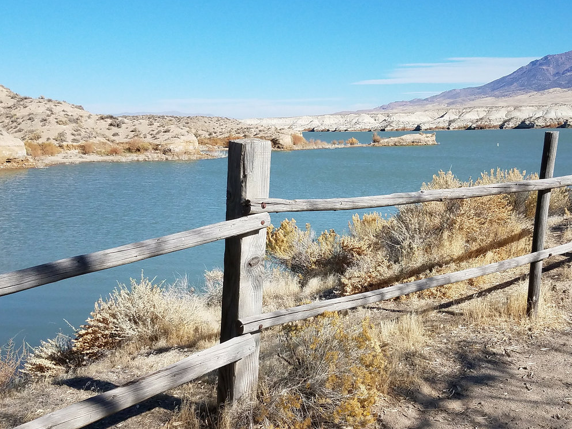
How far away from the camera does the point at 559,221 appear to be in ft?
34.2

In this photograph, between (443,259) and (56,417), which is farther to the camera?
(443,259)

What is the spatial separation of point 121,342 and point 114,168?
25975 mm

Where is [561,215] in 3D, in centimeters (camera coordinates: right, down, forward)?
(588, 2, 1135)

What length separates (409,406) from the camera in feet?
12.0

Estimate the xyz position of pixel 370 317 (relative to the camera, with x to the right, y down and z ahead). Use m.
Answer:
(0.90, 1.09, 5.66)

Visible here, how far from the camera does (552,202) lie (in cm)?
1233

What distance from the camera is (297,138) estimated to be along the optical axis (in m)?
57.2

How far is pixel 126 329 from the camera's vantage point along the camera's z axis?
6264 millimetres

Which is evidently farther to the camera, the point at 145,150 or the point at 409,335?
the point at 145,150

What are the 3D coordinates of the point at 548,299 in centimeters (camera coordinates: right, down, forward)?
(274, 89, 553)

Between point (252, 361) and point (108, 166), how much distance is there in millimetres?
30332

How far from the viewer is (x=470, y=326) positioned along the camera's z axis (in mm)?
5083

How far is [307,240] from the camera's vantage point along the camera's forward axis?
384 inches

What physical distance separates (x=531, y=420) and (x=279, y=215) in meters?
15.1

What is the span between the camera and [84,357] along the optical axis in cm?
610

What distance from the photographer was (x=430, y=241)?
26.7ft

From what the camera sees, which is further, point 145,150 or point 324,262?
point 145,150

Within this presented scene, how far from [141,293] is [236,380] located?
3723 millimetres

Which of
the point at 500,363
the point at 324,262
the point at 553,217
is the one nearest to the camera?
the point at 500,363

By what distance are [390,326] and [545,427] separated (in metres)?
1.75

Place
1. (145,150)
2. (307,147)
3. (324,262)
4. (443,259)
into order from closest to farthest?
(443,259)
(324,262)
(145,150)
(307,147)

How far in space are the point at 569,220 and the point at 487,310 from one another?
6071 mm
